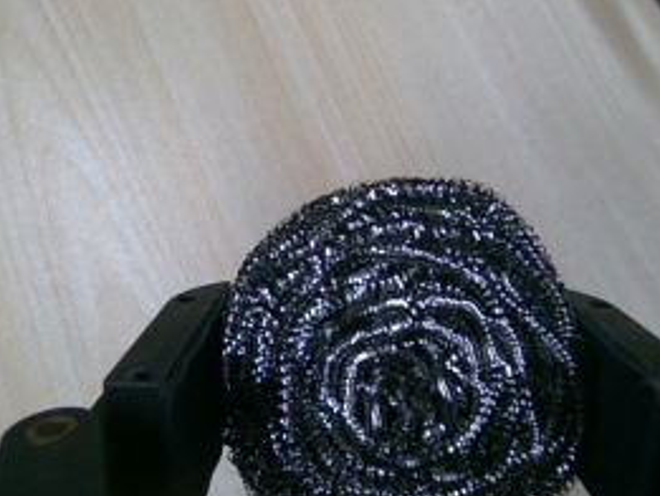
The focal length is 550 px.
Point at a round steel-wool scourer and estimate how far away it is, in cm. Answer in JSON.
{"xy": [400, 373], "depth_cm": 6.3}
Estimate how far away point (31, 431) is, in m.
0.06
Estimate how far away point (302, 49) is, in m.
0.15
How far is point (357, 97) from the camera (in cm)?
15.0
